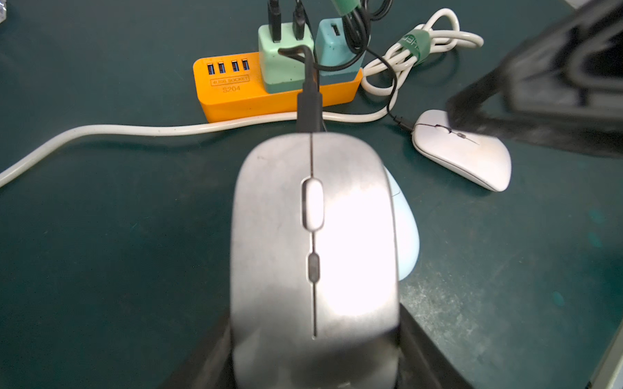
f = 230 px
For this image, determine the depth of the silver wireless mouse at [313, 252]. ~7 cm
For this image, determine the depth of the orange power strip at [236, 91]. ~20 cm
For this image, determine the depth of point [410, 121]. ~25 cm
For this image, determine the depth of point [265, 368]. ~7 cm
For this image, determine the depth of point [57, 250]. ~18 cm
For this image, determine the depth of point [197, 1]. ~26 cm
